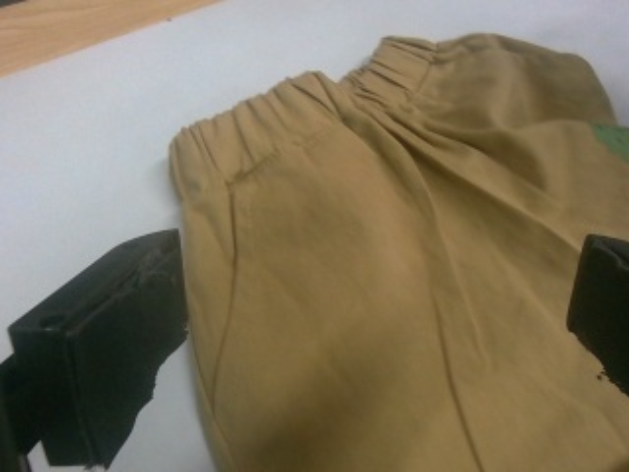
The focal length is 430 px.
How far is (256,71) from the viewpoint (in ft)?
0.881

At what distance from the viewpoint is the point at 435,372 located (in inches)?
6.82

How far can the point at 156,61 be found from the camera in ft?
0.867

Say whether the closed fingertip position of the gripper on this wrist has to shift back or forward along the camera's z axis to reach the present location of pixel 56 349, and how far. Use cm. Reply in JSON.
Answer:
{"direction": "back", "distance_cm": 5.3}

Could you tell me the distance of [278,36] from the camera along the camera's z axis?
29.0 centimetres

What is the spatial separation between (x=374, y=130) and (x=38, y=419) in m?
0.175

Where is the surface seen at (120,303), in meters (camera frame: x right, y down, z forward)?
(-0.031, 0.011, 0.070)

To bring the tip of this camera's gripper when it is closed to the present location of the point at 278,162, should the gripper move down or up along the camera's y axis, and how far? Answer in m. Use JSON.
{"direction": "up", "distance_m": 0.041}

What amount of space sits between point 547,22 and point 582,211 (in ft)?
0.765

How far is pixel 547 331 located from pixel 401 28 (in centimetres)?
23.7

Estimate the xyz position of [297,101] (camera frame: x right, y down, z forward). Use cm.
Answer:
(-0.8, -6.5, 20.7)

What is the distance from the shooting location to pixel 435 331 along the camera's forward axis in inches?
7.11

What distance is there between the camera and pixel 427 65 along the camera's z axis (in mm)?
266

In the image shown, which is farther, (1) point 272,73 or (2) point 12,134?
(1) point 272,73

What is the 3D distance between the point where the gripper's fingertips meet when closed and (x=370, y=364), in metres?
0.075

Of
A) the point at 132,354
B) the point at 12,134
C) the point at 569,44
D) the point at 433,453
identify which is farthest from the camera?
the point at 569,44

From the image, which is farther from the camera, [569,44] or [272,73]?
[569,44]

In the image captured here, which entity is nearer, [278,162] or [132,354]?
[132,354]

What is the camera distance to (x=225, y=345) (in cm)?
17.3

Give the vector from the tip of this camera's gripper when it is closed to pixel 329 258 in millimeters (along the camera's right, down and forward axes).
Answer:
(-9, 2, 72)

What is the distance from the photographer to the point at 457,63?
0.264 m

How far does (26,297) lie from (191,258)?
0.066m

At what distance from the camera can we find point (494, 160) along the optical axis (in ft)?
0.670

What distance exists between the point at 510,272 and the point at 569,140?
6.9 cm

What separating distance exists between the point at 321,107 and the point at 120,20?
20.4cm

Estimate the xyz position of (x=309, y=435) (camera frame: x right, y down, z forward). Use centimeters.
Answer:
(-0.2, 7.3, 15.7)

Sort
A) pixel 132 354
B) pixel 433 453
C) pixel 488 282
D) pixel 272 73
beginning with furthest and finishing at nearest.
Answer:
pixel 272 73 > pixel 488 282 > pixel 433 453 > pixel 132 354
